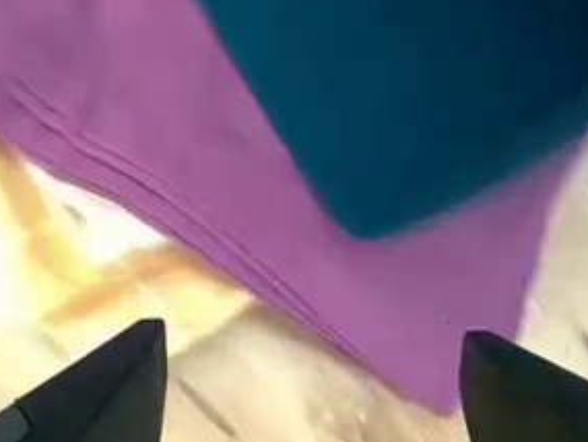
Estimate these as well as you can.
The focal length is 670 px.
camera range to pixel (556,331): 0.22 m
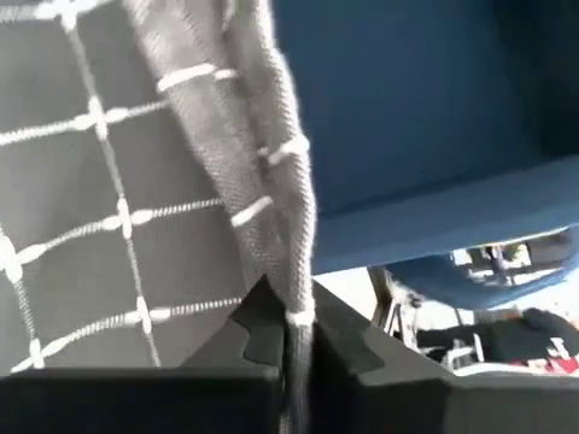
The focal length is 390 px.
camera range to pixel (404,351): 0.07 m
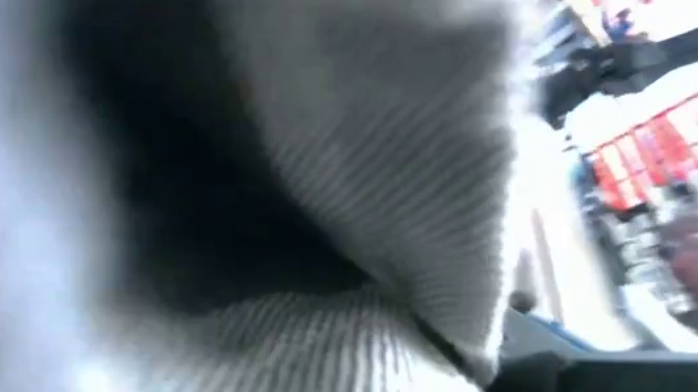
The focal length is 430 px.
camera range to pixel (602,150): 3.73 m
